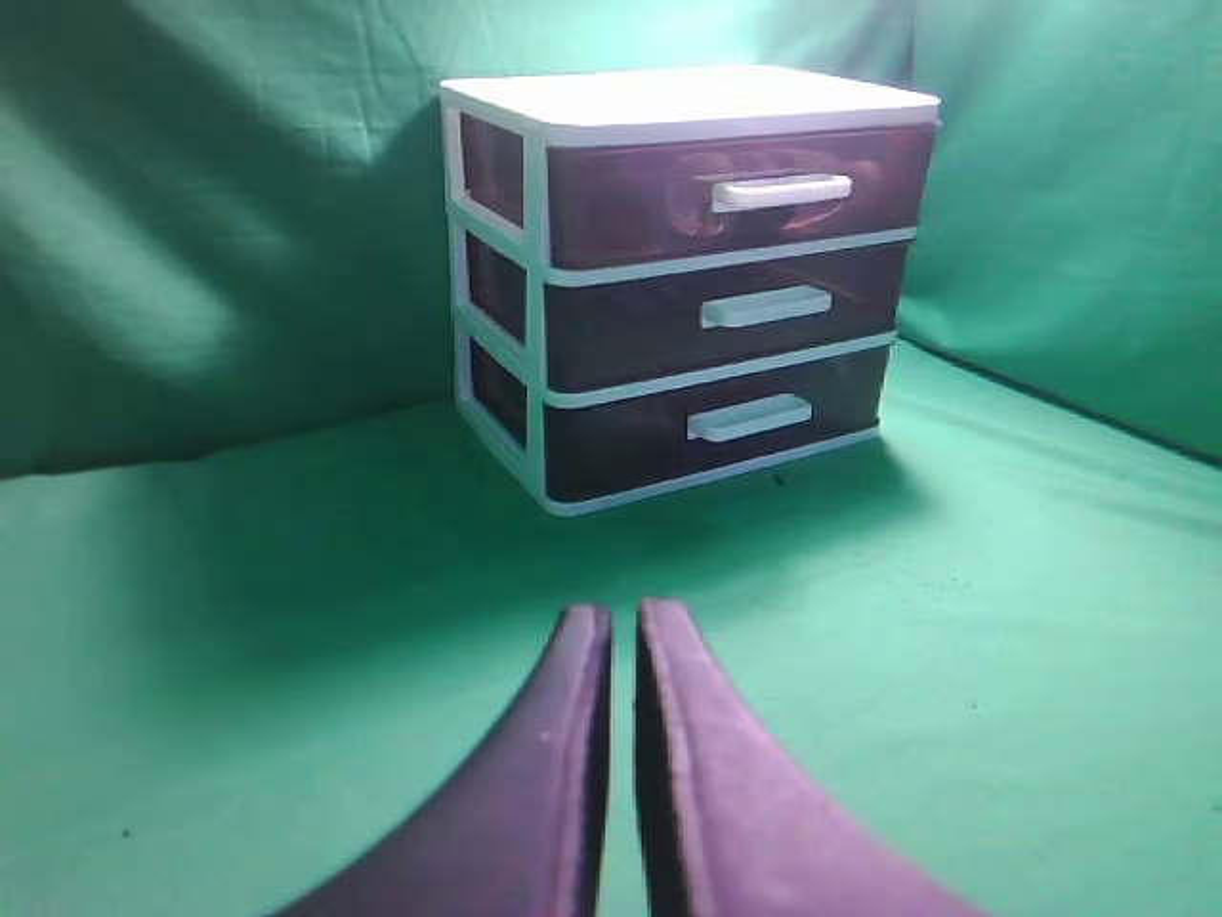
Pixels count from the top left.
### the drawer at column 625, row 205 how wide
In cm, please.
7.6 centimeters

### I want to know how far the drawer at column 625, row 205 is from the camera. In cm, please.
63.3 centimeters

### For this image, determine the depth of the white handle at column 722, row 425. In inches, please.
28.9 inches

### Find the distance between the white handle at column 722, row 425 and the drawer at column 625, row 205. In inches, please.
7.7 inches

